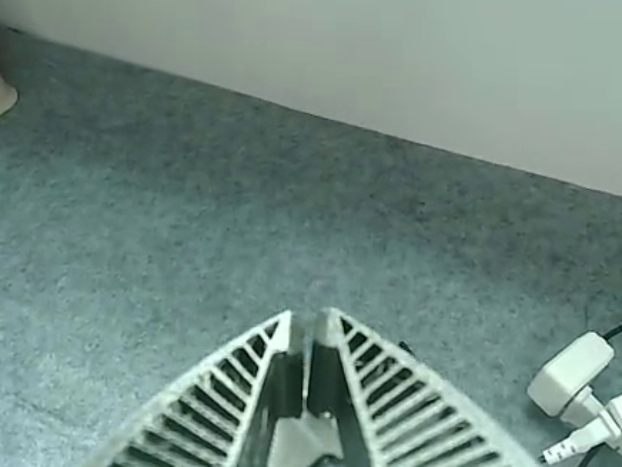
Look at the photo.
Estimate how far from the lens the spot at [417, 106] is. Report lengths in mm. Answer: 530
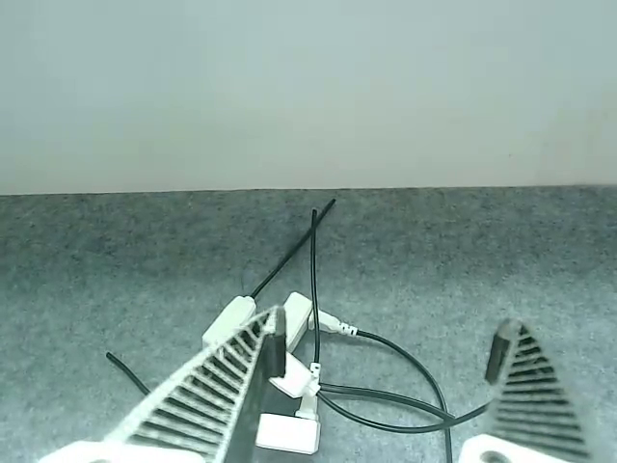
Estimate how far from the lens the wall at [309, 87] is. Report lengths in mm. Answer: 339
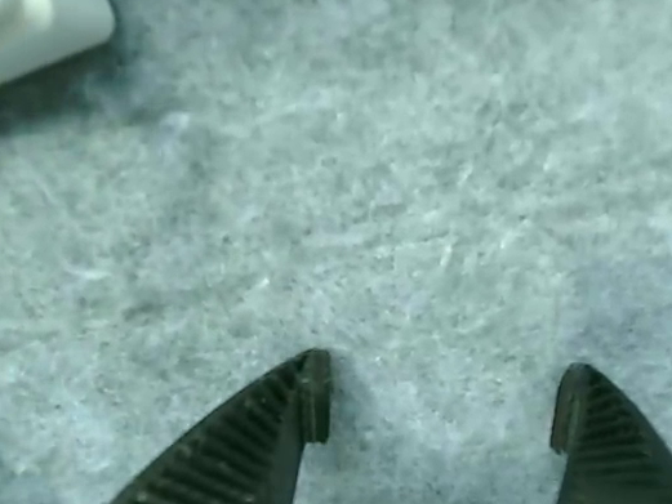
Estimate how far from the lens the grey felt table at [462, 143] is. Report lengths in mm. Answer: 105
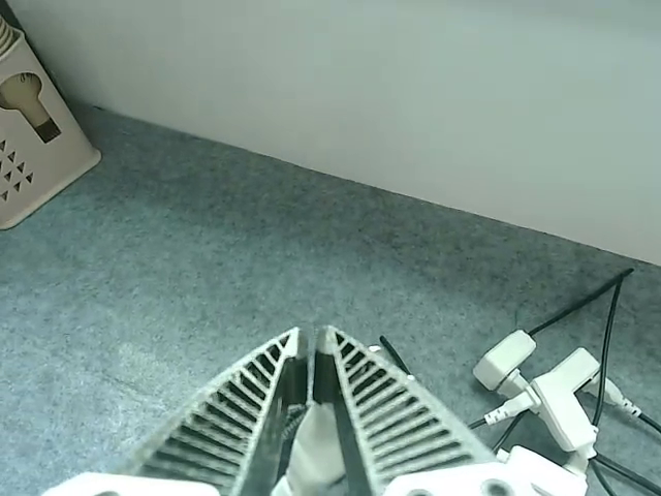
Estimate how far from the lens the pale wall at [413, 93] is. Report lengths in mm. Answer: 457
